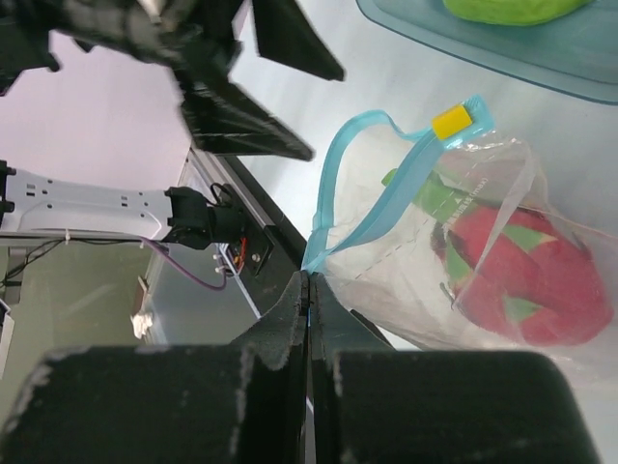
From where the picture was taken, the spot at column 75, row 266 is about 238cm away.
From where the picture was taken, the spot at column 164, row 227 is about 55cm away.
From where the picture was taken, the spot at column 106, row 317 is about 264cm away.
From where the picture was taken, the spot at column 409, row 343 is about 40cm away.
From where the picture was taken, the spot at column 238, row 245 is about 67cm away.
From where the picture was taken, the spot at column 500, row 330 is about 32cm away.
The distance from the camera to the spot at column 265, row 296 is 61cm.
